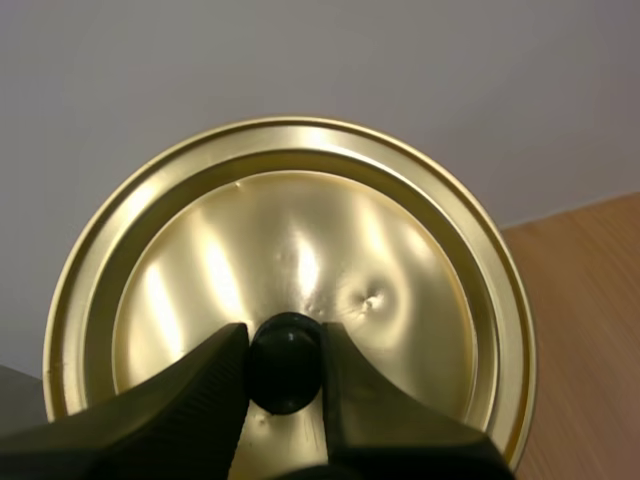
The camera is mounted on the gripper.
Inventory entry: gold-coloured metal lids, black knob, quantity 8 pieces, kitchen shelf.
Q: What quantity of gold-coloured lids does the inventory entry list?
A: 8 pieces
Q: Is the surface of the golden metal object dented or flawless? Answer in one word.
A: Dented
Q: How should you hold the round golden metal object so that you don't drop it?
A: Grip the black knob firmly
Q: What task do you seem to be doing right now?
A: I seem to be lifting or placing a gold-coloured metal lid by its knob.
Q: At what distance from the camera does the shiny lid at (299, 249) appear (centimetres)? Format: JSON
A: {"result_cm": 14.5}
